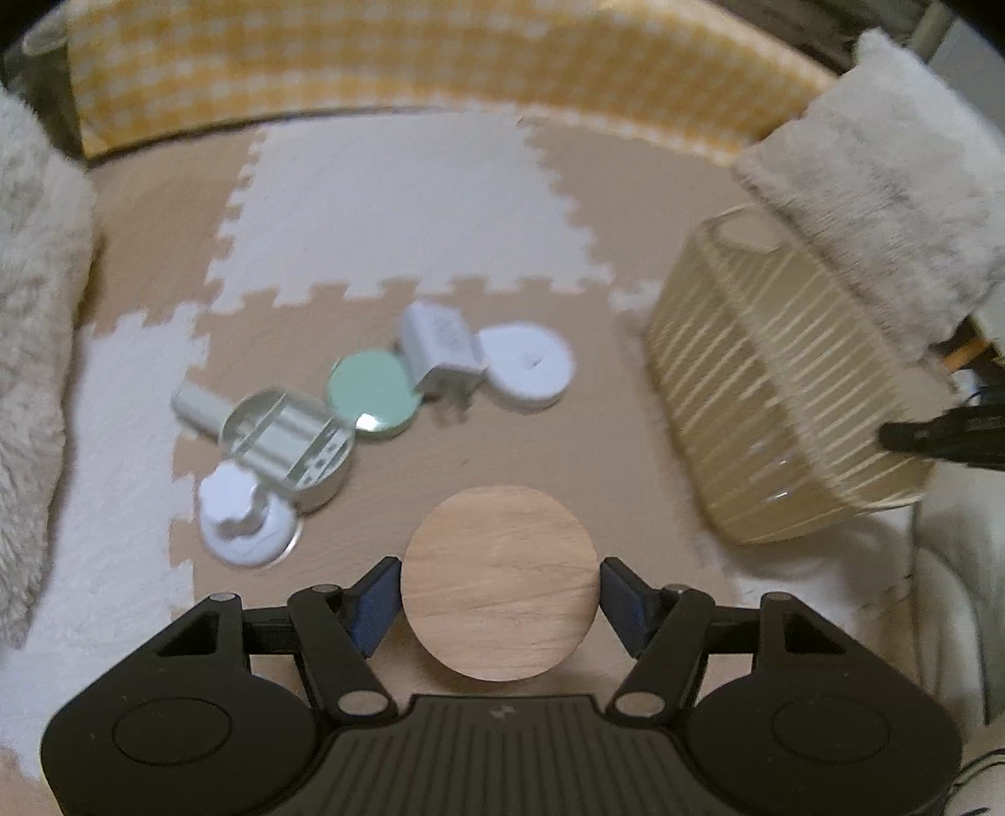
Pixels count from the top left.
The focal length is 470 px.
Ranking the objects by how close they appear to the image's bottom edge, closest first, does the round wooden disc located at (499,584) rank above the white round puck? Yes
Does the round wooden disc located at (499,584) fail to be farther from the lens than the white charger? Yes
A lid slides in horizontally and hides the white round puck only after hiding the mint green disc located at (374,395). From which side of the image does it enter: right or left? Left
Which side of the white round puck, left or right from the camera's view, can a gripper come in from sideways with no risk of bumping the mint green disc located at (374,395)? Right
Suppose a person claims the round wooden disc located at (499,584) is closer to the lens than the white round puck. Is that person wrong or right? Right
